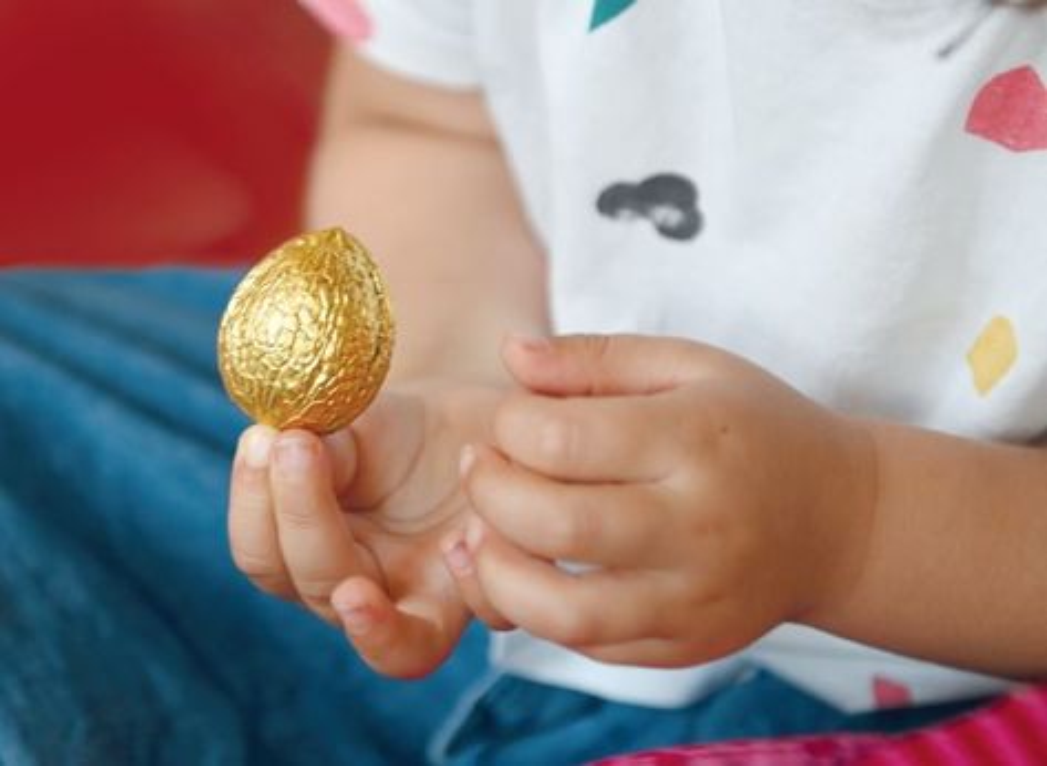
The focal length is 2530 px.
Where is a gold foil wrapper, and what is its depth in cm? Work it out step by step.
Location: (308, 335)
Endpoints: (275, 426), (341, 231)
Size in pixels = √((341 - 275)² + (426 - 231)²) = 206 px
Actual size ≈ 4.1 cm
Depth = focal length · actual size / size in pixels = 2530 · 4.1 / 206 = 50.4 cm
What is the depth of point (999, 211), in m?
0.575
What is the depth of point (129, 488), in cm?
64.4
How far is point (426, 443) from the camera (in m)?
0.552
